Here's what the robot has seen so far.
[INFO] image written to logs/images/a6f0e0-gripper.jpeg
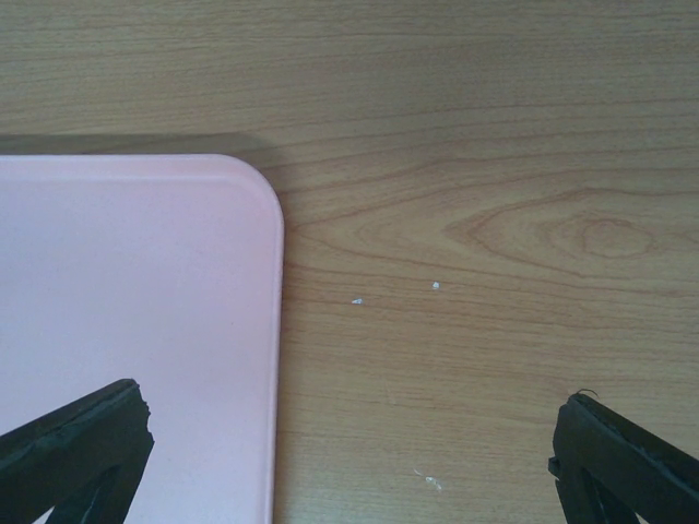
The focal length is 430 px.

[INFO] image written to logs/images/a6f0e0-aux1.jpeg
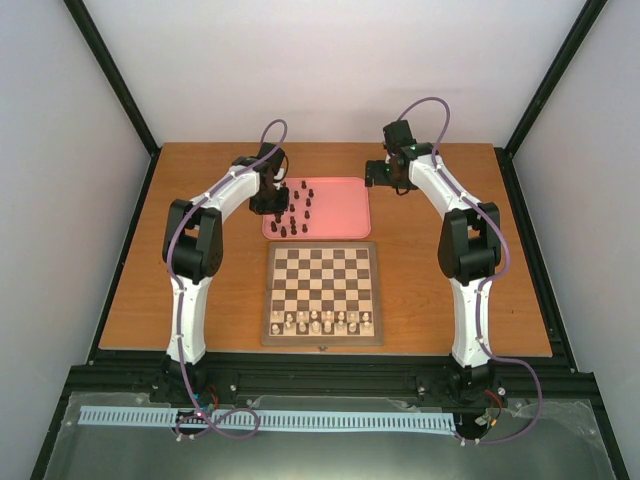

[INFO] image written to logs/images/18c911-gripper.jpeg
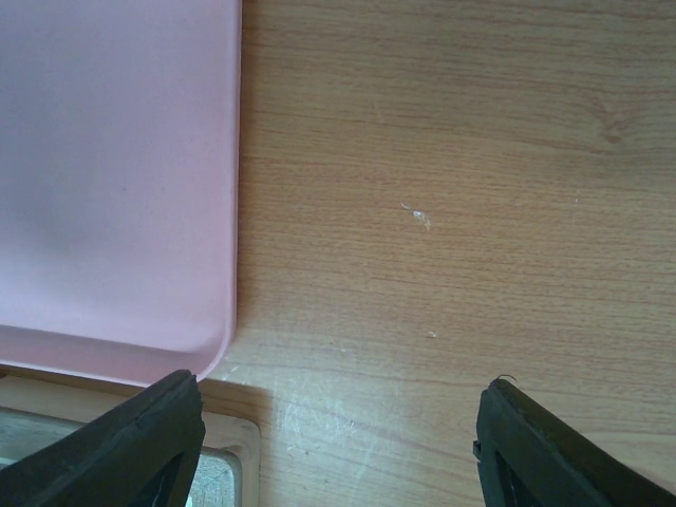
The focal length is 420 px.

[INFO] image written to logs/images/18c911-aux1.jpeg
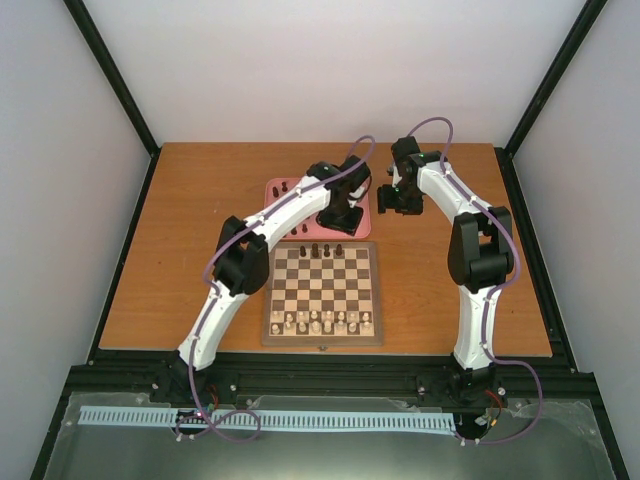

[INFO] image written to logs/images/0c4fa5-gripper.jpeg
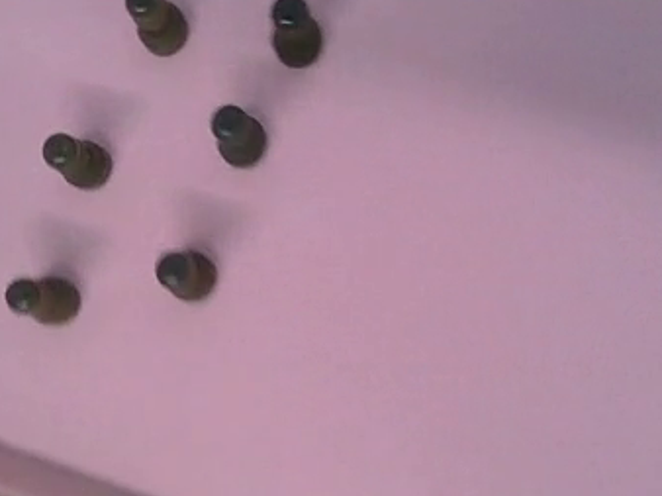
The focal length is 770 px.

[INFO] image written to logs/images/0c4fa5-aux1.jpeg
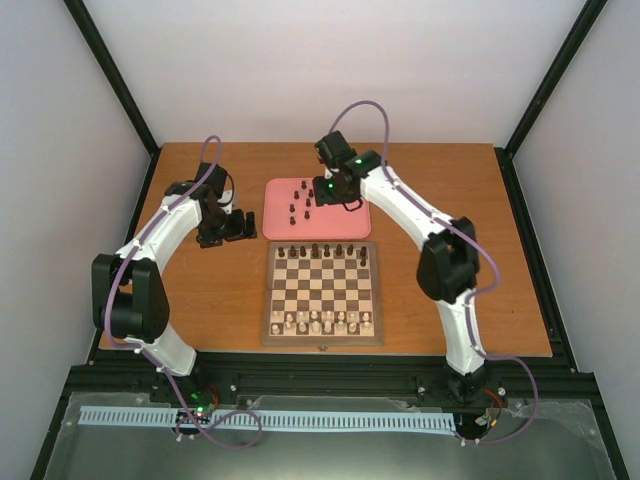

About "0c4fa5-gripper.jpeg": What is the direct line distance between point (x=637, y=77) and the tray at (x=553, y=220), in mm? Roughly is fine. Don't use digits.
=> Forty-eight millimetres
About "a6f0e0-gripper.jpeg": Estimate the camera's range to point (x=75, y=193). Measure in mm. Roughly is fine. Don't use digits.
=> Two hundred ten millimetres
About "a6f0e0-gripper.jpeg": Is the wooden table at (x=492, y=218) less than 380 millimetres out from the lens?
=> Yes
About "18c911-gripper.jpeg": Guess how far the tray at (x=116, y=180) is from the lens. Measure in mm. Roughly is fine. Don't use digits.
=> One hundred sixty-nine millimetres
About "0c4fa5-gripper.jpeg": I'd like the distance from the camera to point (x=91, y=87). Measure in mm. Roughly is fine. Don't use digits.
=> Two hundred forty-seven millimetres
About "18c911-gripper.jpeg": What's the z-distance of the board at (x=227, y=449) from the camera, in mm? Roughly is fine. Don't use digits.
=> One hundred sixty-five millimetres
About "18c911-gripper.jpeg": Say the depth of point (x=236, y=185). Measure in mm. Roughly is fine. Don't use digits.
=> One hundred fifty-five millimetres
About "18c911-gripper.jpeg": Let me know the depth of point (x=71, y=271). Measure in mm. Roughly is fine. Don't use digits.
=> One hundred eighty-one millimetres
